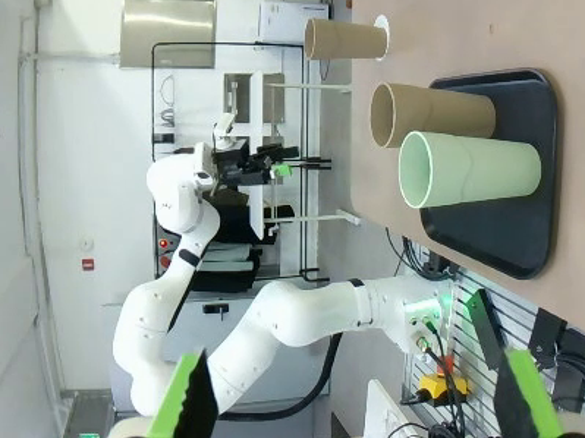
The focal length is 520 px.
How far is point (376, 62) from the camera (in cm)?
110.4
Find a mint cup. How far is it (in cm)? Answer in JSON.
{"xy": [444, 169], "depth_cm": 55.0}
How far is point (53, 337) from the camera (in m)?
4.327
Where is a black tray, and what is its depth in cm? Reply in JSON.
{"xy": [503, 233], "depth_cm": 68.4}
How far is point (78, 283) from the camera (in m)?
4.313
